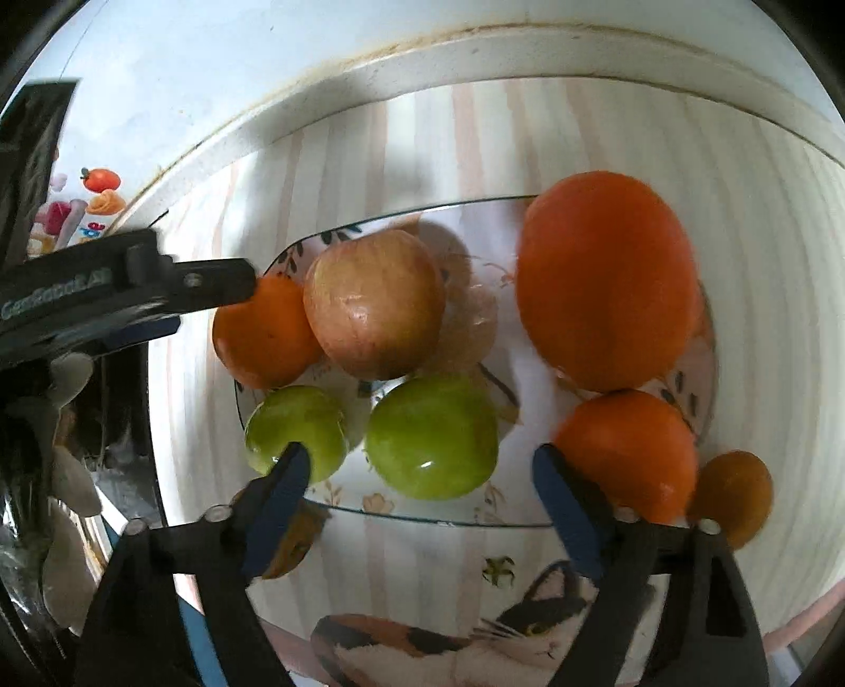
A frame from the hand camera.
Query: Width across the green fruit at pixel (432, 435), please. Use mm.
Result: Approx. 54 mm.
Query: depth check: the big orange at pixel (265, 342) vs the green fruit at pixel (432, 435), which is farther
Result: The big orange.
